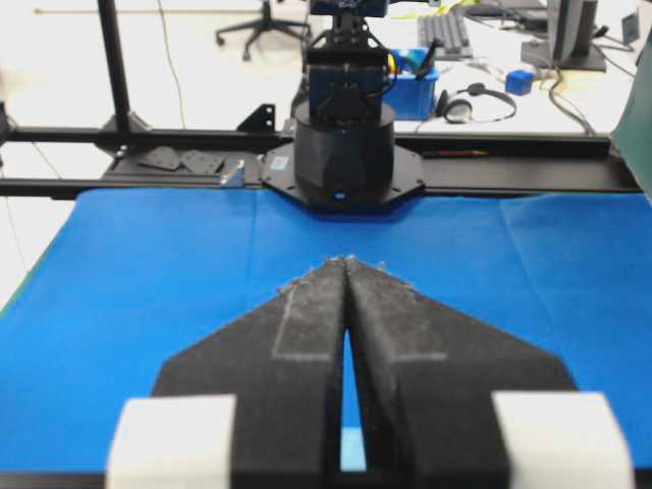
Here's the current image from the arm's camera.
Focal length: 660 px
The point at (x=456, y=441) sits 7.6 cm from the camera.
The distance separating the point at (x=182, y=218) and the point at (x=620, y=206) is roughly 47.4 cm.
As the crow flies, the point at (x=456, y=441) to the point at (x=343, y=138) is 61.5 cm.
The point at (x=554, y=399) and the point at (x=182, y=218) differ in depth, and the closer of them is the point at (x=554, y=399).
In this image, the depth of the point at (x=549, y=424) is roughly 7.7 cm.
